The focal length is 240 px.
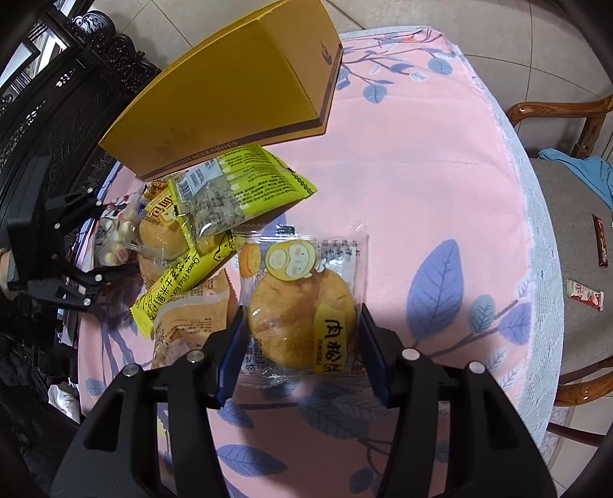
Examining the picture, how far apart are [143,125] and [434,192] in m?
0.296

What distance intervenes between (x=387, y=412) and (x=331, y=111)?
0.248 meters

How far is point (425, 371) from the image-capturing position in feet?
0.206

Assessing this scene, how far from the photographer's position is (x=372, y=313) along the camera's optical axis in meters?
0.121

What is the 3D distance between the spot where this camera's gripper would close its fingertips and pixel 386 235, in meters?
0.067

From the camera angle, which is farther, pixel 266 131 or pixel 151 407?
pixel 266 131

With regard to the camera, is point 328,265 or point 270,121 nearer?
point 328,265

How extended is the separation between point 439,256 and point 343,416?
10.4cm

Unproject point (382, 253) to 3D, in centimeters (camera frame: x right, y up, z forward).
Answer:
(4.6, -0.2, 13.3)

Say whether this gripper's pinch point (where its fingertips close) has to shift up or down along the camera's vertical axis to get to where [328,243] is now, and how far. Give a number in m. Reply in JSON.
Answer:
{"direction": "up", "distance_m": 0.040}

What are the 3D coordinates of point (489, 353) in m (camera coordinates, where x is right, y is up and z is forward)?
(0.095, -0.053, 0.084)

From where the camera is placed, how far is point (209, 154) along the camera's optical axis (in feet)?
0.794

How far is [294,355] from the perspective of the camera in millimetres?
104

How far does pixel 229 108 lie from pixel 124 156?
0.221m

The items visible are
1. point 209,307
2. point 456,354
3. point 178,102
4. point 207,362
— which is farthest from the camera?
point 178,102

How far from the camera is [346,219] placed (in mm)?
151

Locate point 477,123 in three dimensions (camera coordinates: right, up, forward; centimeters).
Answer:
(14.4, 10.6, 13.3)

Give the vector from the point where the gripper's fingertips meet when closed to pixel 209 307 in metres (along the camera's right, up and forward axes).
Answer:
(-0.063, 0.000, 0.014)

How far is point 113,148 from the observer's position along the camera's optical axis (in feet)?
0.779

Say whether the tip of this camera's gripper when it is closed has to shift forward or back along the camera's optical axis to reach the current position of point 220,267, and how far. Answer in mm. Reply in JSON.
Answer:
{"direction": "forward", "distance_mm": 49}

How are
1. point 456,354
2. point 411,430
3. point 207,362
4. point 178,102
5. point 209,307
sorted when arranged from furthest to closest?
point 178,102
point 209,307
point 456,354
point 207,362
point 411,430

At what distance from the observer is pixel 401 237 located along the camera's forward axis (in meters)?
0.131

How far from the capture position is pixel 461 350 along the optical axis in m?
0.092

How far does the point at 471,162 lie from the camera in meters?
0.127

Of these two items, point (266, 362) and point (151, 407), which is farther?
point (266, 362)

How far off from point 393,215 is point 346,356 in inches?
3.48

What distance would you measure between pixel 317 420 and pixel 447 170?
17.8 cm
